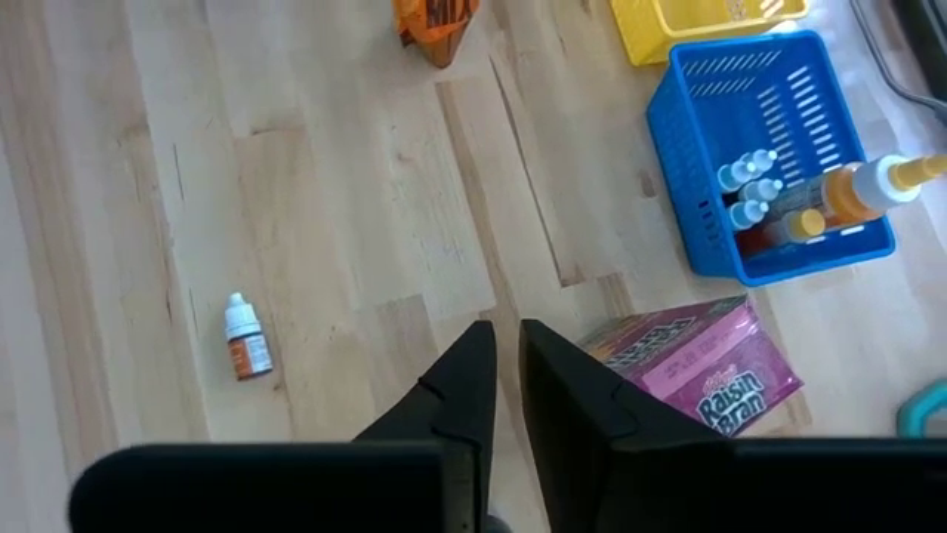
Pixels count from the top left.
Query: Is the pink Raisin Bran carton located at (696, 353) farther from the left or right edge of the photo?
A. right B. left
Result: B
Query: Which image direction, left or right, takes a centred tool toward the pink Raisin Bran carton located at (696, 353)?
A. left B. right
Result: B
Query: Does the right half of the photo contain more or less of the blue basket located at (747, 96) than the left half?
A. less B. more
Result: B
